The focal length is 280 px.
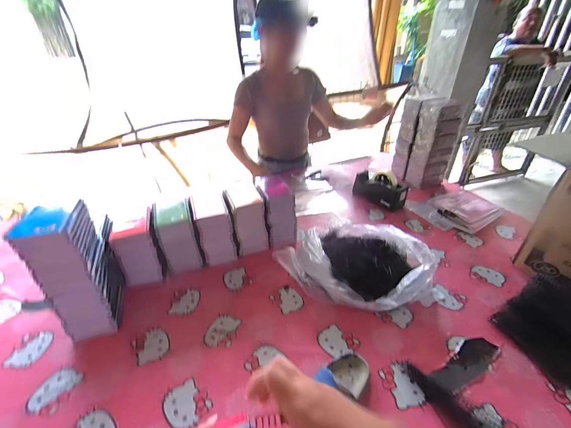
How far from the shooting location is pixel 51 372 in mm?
563

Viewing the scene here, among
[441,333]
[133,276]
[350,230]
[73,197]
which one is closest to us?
[441,333]

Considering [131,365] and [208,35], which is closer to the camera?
[131,365]

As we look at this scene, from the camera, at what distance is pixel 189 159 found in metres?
1.723

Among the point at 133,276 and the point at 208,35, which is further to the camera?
the point at 208,35

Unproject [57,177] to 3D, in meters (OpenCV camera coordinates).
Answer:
(-1.232, -0.197, 1.511)

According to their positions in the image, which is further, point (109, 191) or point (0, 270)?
point (109, 191)

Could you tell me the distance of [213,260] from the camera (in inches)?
31.77

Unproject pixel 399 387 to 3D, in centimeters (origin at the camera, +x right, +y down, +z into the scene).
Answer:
(21.8, 33.0, 53.3)

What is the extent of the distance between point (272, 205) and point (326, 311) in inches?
13.06

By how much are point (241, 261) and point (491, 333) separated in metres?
0.634

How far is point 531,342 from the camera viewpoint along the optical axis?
0.609 meters

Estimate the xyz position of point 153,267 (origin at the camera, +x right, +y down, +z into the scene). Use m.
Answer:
(-0.362, 0.146, 0.766)

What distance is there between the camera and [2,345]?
609 mm

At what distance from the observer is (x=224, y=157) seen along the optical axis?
172.7 centimetres

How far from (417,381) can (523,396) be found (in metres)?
0.186

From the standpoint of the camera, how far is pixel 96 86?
1463mm

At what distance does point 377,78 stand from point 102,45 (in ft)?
5.729

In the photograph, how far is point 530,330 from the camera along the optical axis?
617mm

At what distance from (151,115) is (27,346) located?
1316 millimetres

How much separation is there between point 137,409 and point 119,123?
150.4 centimetres

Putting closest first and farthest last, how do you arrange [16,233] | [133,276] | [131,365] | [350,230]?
[16,233] < [131,365] < [133,276] < [350,230]

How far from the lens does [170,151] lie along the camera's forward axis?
1.687 metres
